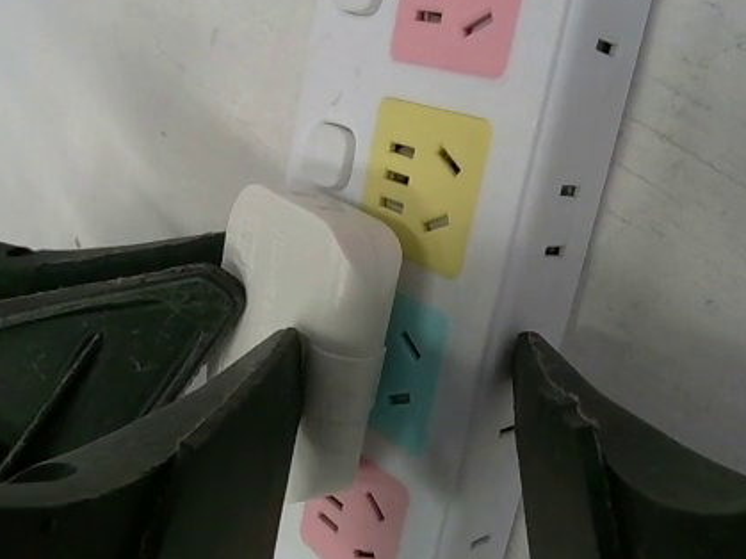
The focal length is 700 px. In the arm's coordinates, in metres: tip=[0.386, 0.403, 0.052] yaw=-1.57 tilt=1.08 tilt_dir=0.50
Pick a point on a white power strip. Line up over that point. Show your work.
White power strip: pixel (506, 0)
Where the gripper would land: (409, 348)
Gap right in the image ≈ 0.025 m
Gap up in the image ≈ 0.068 m
Image right, in the arm's axes = (cos(yaw), sin(yaw)) = (cos(-1.57), sin(-1.57)) = (0.001, -1.000)
Image up, in the arm's axes = (-sin(yaw), cos(yaw)) = (1.000, 0.001)
Move = gap right * image right + gap up * image up = 0.025 * (0.001, -1.000) + 0.068 * (1.000, 0.001) = (0.068, -0.025) m
Goal = tip + move = (0.386, 0.403) + (0.068, -0.025) = (0.454, 0.378) m
Length of the move = sqrt(0.068^2 + (-0.025)^2) = 0.072 m
Lined up already (within 0.02 m)? 0.072 >= 0.02, so no
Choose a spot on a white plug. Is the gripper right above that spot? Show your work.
White plug: pixel (317, 264)
Where the gripper would land: (409, 348)
Gap right in the image ≈ -0.009 m
Gap up in the image ≈ 0.018 m
Image right, in the arm's axes = (cos(yaw), sin(yaw)) = (cos(-1.57), sin(-1.57)) = (0.001, -1.000)
Image up, in the arm's axes = (-sin(yaw), cos(yaw)) = (1.000, 0.001)
Move = gap right * image right + gap up * image up = -0.009 * (0.001, -1.000) + 0.018 * (1.000, 0.001) = (0.018, 0.009) m
Goal = tip + move = (0.386, 0.403) + (0.018, 0.009) = (0.404, 0.412) m
Length of the move = sqrt(0.018^2 + 0.009^2) = 0.02012 m
Lined up (within 0.02 m)? 0.02012 >= 0.02, so no
